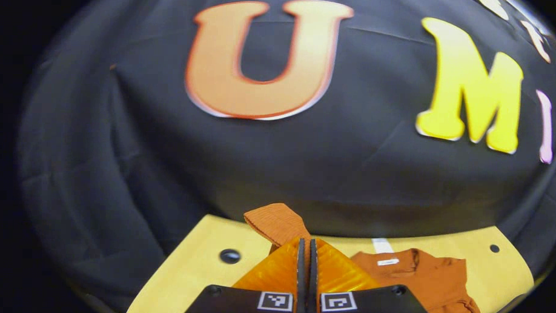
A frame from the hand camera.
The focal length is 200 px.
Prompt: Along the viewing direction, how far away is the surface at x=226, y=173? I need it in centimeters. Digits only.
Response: 39.8

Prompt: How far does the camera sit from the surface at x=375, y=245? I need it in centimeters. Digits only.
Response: 41.5

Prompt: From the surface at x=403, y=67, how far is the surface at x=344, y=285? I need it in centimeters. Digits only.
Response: 36.1

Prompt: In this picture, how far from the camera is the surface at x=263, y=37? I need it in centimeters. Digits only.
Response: 29.6

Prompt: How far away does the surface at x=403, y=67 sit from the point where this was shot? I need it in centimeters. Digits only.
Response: 25.2

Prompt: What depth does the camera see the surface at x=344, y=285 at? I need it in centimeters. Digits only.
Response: 7.1

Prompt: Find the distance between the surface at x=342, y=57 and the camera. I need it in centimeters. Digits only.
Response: 27.8

